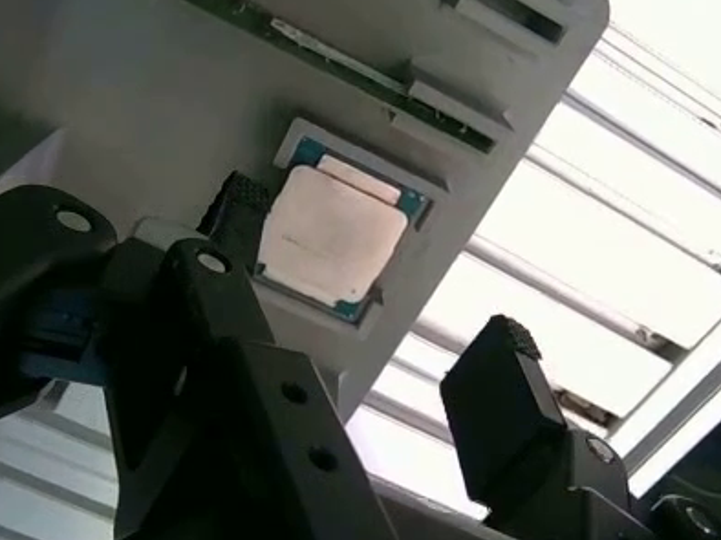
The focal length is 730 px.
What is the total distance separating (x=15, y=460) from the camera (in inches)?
12.37

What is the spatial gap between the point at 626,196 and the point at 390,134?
0.09 meters

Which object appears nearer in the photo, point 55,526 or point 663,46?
point 663,46

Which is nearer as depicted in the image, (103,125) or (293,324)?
(103,125)

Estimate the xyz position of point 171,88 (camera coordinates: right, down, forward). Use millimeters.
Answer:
(-61, -58, 236)

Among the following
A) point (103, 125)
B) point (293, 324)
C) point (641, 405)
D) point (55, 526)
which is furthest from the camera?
point (55, 526)

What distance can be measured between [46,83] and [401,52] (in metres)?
0.12

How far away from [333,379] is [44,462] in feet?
0.47

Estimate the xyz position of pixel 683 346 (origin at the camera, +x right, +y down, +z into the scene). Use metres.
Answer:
(0.129, 0.031, 0.294)

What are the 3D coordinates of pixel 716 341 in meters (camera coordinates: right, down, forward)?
(0.140, 0.028, 0.290)

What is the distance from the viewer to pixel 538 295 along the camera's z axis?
0.921 ft

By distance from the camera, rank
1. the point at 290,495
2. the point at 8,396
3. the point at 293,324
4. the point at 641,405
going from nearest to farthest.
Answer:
the point at 290,495
the point at 8,396
the point at 293,324
the point at 641,405

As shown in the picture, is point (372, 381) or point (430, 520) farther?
point (372, 381)

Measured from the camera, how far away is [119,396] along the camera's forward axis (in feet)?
0.34

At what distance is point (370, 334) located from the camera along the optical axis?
278mm

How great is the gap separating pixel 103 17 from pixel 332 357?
144 millimetres

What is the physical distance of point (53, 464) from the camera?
316 millimetres

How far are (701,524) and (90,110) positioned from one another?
211mm

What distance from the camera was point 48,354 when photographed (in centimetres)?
9.9

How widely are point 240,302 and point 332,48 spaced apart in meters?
0.14

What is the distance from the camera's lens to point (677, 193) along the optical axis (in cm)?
26.4

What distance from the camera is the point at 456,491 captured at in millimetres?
326

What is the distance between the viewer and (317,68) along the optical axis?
218 mm
